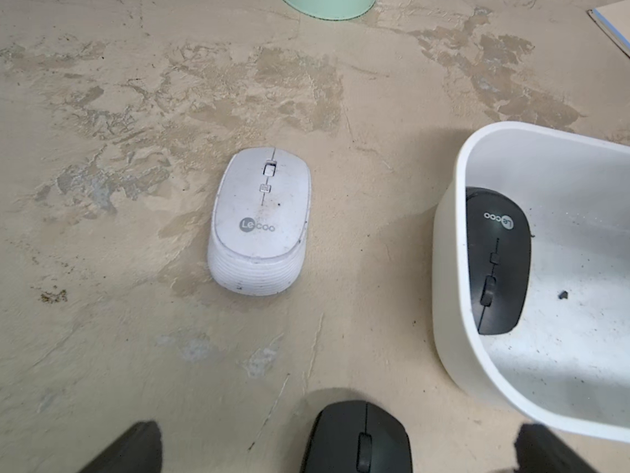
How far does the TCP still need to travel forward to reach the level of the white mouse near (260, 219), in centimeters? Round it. 13 centimeters
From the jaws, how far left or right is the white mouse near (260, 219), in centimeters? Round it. left by 5 centimeters
